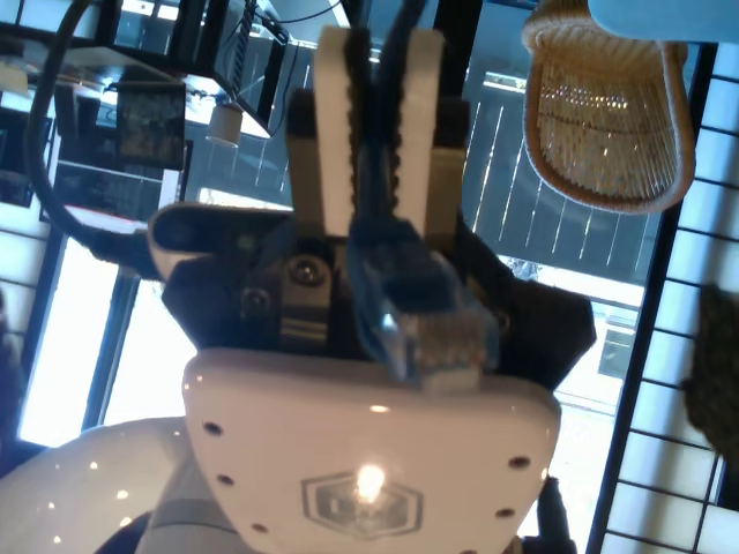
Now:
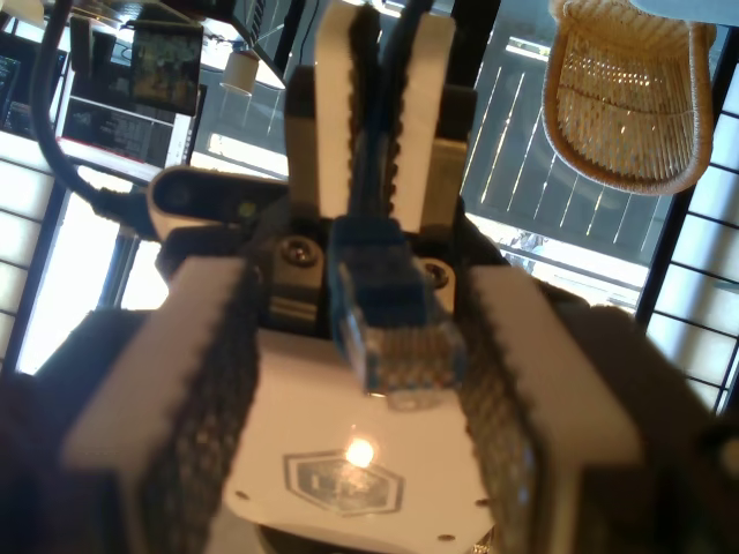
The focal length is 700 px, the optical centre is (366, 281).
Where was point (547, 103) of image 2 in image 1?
[529, 132]
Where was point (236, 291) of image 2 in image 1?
moved
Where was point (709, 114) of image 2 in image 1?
[689, 130]
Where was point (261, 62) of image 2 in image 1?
[245, 114]
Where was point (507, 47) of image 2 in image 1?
[484, 82]
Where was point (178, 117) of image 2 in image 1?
[166, 172]
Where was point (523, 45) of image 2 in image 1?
[500, 79]
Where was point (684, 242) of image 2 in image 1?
[677, 258]
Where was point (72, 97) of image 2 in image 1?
[59, 162]
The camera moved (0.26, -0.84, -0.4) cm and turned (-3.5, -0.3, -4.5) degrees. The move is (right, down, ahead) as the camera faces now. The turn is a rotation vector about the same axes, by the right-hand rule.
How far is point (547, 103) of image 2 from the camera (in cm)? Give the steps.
In image 1: (529, 132)
Lens distortion: small
Corrected for the turn = (529, 132) rotated by (3.5, 0.3, 4.5) degrees = (548, 100)
Disparity in y = 100 - 103 = -3 px, too small to triangulate
Depth by eye: about 217.1 cm
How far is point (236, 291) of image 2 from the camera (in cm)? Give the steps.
In image 1: it moved, so can't triangulate
Depth by eye: about 10.8 cm
